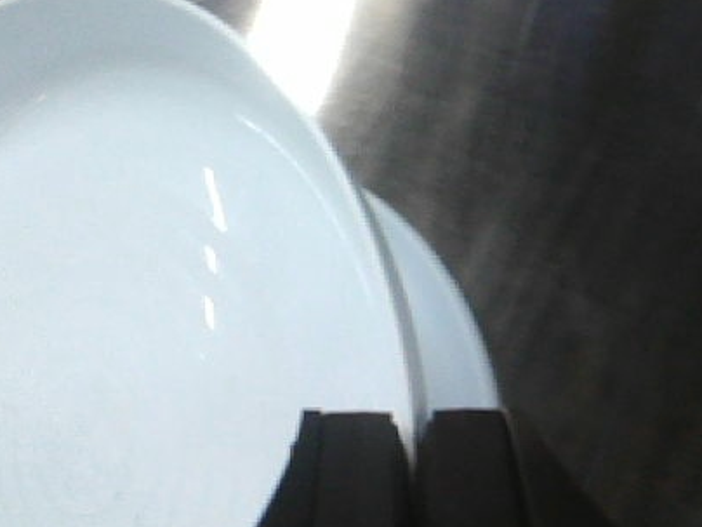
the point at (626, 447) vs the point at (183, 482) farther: the point at (626, 447)
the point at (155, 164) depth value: 16.9 cm
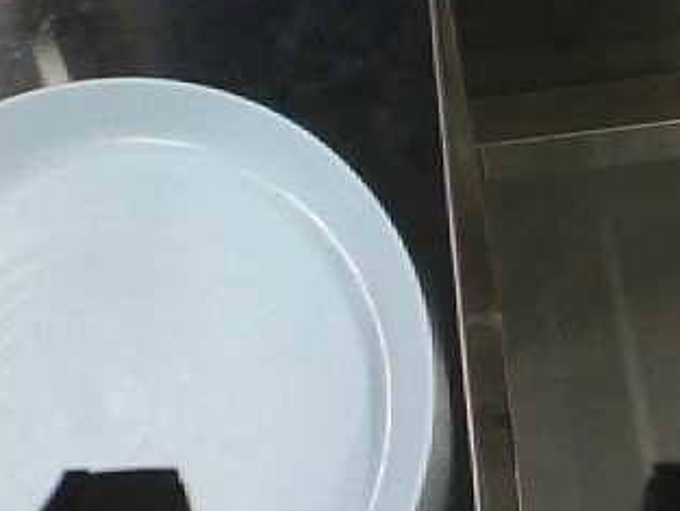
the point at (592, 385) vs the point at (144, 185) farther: the point at (592, 385)
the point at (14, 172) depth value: 31.0 cm
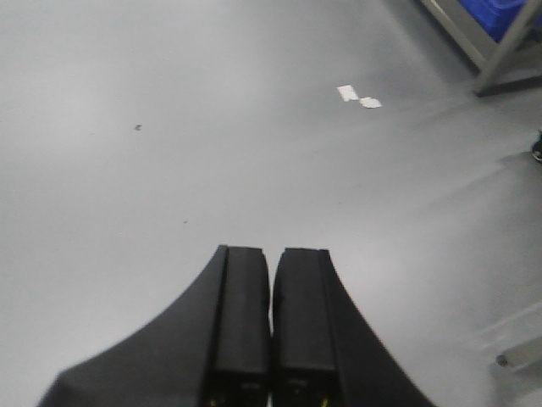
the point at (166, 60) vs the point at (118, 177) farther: the point at (166, 60)
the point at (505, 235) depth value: 126.1 cm
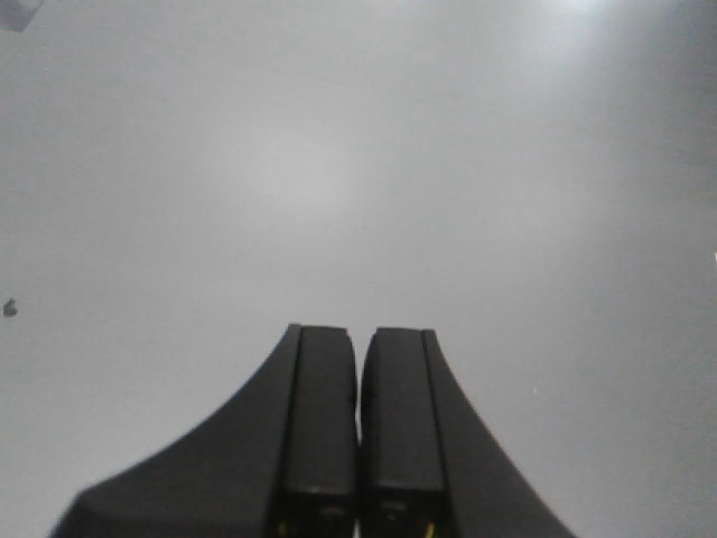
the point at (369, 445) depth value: 8.1 cm
